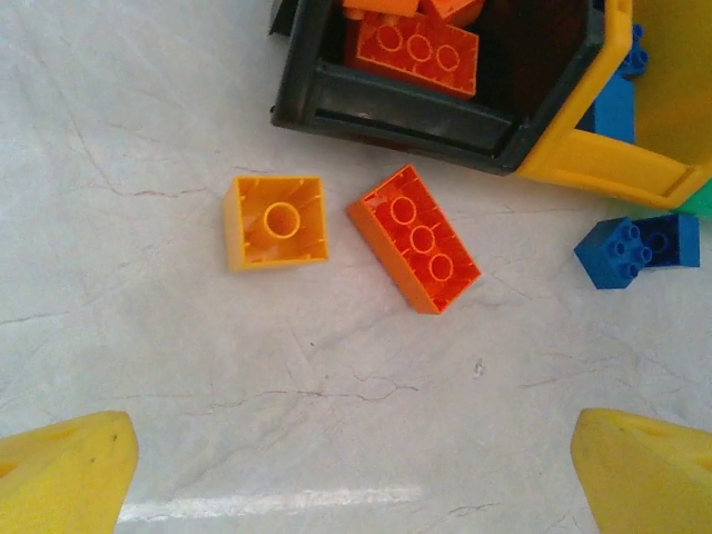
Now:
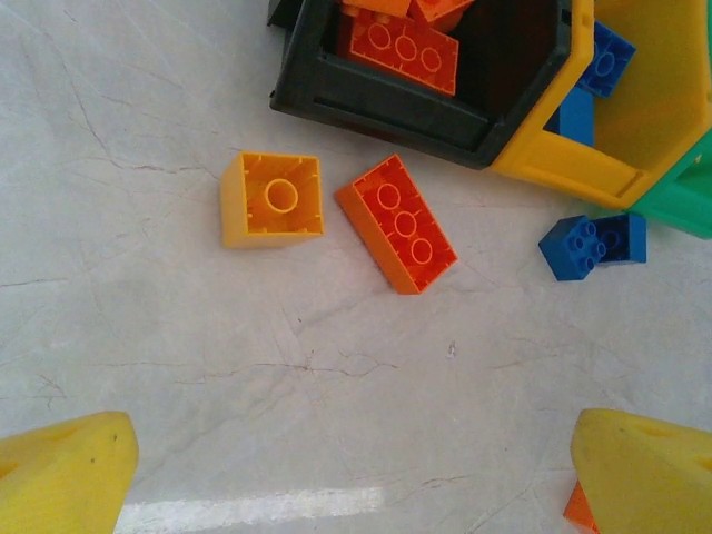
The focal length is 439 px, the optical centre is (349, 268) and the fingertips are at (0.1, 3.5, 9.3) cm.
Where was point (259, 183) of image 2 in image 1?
[257, 208]
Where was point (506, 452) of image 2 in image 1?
[541, 476]
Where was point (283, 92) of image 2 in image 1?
[282, 108]
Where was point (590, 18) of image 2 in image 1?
[627, 2]
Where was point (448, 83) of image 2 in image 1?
[468, 83]
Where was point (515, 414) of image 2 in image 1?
[551, 435]
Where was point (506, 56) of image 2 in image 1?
[531, 49]
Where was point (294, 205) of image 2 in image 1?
[295, 229]
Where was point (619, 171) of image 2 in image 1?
[665, 169]
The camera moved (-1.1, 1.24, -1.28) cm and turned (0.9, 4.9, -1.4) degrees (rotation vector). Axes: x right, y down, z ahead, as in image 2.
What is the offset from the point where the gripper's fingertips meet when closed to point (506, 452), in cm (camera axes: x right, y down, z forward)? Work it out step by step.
Match in image 1: (541, 476)
Lens distortion: small
Without the rotation = (541, 476) rotated by (-0.9, -4.9, 1.4) degrees = (494, 482)
Disparity in y = 482 − 452 = 30 px
Pixels from centre = 482 − 268 = 214 px
Depth = (focal length × move down − pixels from centre × move ahead) ÷ disparity = (439 × 1.24 − 214 × (-1.28)) ÷ 30 = (544.36 − (-273.92)) ÷ 30 = 818.28 ÷ 30 = 27.3 cm
Right of the camera ≈ 9.9 cm
Down from the camera ≈ 11.6 cm
From the fingertips = (right, down, depth) − fingertips = (9.9, 11.6, 27.3) − (0.1, 3.5, 9.3) = (9.8, 8.1, 18.0) cm
Would closing now pinch that exact spot? no
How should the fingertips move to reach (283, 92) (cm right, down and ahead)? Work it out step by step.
Match in image 1: (282, 108)
Lens distortion: small
Without the rotation = (282, 108) rotated by (-0.9, -4.9, 1.4) degrees = (247, 111)
Disparity in x = 247 − 283 = -36 px
Pixels from centre = 247 − 349 = -102 px
Depth = (focal length × move right − pixels from centre × move ahead) ÷ disparity = (439 × (-1.1) − (-102) × (-1.28)) ÷ (-36) = (-482.9 − 130.56) ÷ (-36) = -613.46 ÷ (-36) = 17.0 cm
Right of the camera = (x − centre x) × depth ÷ focal length = (283 − 349) × 17.0 ÷ 439 = -2.6 cm
Down from the camera = (y − centre y) × depth ÷ focal length = (92 − 268) × 17.0 ÷ 439 = -6.8 cm
From the fingertips = (right, down, depth) − fingertips = (-2.6, -6.8, 17.0) − (0.1, 3.5, 9.3) = (-2.7, -10.3, 7.7) cm
Would closing now pinch that exact spot? no
